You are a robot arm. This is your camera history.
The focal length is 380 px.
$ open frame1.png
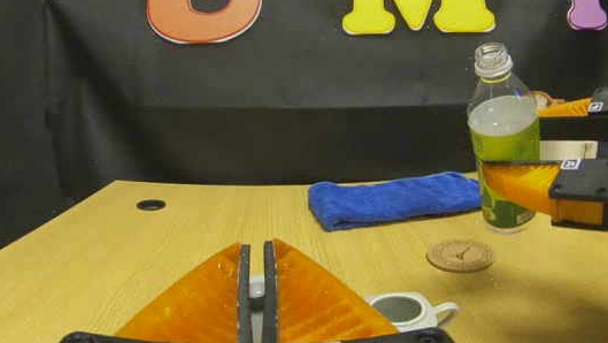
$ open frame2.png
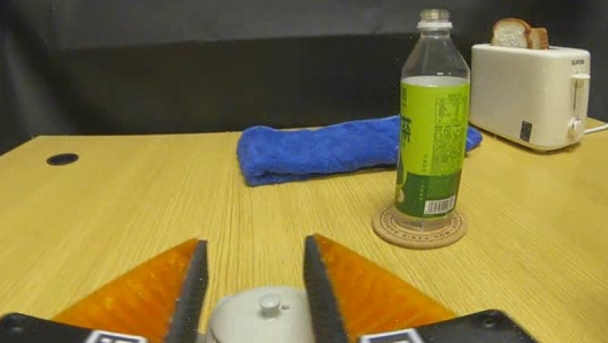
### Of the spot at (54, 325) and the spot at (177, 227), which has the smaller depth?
the spot at (54, 325)

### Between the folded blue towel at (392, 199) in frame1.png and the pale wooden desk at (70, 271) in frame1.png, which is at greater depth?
the folded blue towel

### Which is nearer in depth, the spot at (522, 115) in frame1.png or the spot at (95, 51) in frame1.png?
the spot at (522, 115) in frame1.png

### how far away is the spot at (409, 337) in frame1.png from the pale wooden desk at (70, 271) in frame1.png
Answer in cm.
roughly 43.3 cm

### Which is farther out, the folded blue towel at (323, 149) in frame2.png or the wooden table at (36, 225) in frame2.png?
the folded blue towel

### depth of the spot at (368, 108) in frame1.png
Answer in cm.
roughly 72.5 cm

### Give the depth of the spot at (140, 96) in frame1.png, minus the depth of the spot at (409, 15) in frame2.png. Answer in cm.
16.7 cm

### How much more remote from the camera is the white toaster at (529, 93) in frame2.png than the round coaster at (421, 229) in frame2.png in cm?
roughly 13.4 cm

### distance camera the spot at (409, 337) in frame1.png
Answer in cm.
roughly 8.1 cm

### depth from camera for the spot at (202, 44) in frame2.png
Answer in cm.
roughly 57.8 cm

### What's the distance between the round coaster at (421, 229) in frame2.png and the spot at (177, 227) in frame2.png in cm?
roughly 22.6 cm

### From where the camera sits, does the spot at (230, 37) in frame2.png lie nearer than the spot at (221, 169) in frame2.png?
no

